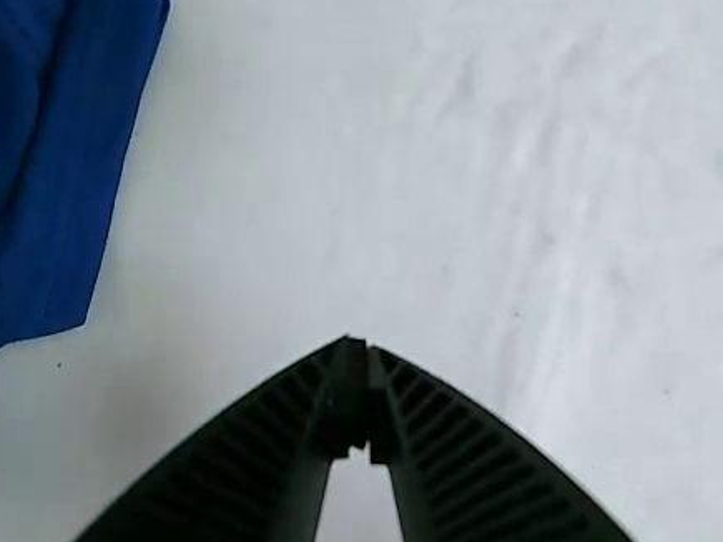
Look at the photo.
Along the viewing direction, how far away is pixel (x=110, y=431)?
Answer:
Maybe 24.0 centimeters.
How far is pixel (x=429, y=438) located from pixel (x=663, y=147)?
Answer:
Roughly 12.5 centimeters.
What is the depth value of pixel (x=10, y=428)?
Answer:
24.6 centimeters from the camera.
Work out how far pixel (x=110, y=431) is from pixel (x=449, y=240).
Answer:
It's about 12.1 centimeters.
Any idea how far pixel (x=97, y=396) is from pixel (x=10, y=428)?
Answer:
Best guess: 3.2 centimeters.
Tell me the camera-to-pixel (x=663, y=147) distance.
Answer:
Looks like 19.4 centimeters.
